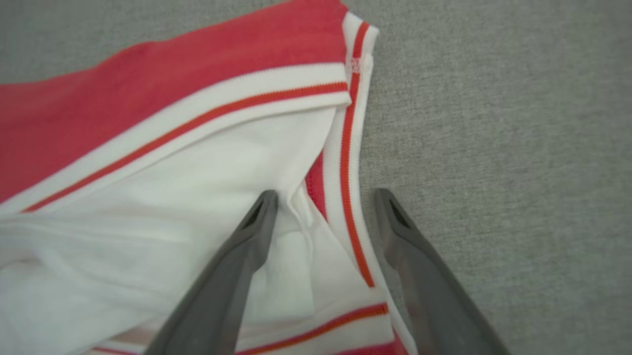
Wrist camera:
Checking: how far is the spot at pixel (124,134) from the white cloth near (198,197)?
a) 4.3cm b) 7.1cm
a
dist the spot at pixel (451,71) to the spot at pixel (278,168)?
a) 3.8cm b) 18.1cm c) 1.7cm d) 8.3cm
d
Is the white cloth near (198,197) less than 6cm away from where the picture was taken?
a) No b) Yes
a
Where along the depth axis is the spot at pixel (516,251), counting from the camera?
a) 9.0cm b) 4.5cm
a
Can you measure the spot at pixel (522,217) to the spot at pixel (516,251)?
1.3cm
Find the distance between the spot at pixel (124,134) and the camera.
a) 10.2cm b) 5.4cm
a
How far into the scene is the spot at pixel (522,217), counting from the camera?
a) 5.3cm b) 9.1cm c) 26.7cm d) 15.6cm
b
